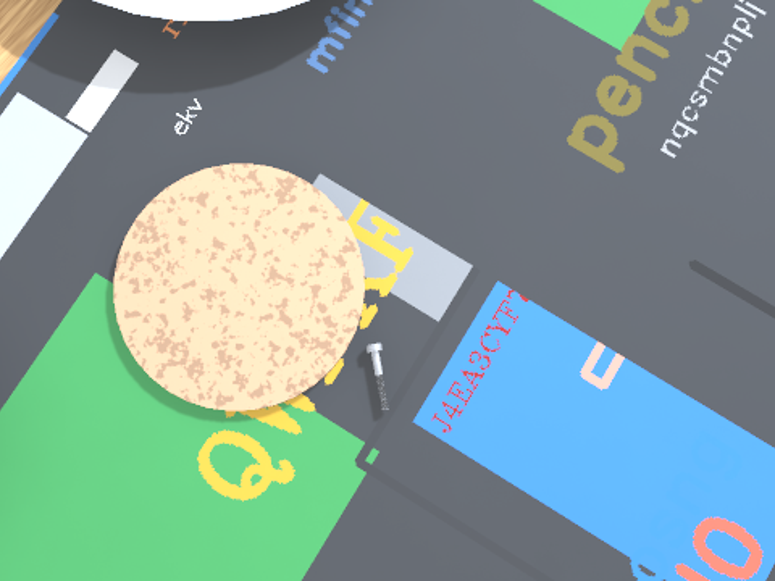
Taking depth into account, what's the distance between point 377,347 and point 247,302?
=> About 5.1 centimeters
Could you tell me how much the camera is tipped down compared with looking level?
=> About 81 deg
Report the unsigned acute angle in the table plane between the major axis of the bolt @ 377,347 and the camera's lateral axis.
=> About 79 deg
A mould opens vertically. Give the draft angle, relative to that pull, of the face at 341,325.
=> About 90 deg
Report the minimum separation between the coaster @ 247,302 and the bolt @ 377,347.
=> About 0.6 centimeters
